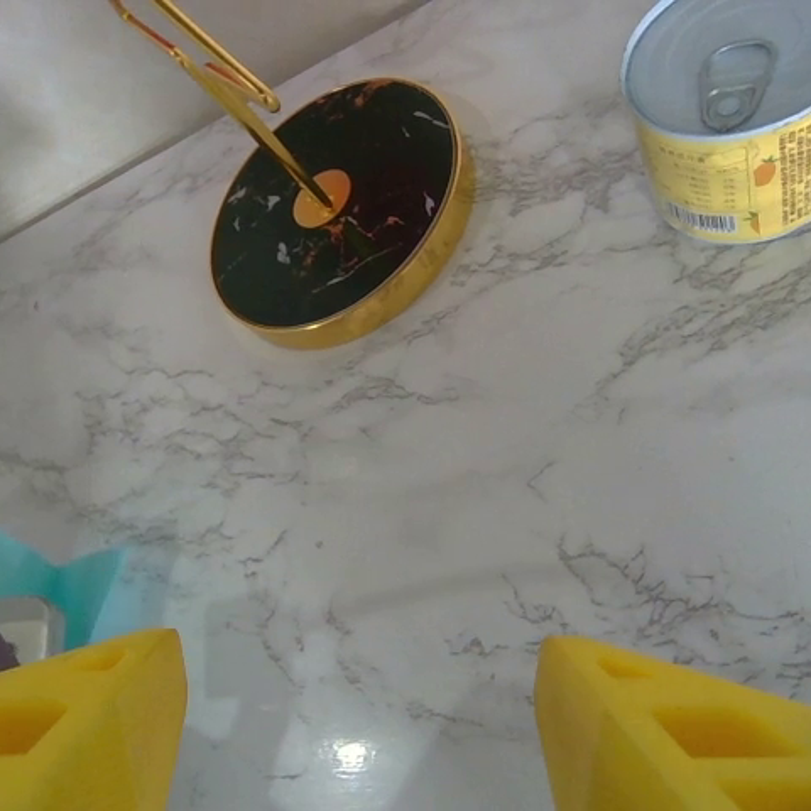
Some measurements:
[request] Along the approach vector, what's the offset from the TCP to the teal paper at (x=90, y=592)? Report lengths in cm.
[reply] 21.5 cm
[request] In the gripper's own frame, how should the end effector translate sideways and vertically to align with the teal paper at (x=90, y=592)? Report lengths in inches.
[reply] left by 5.8 in, down by 6.6 in
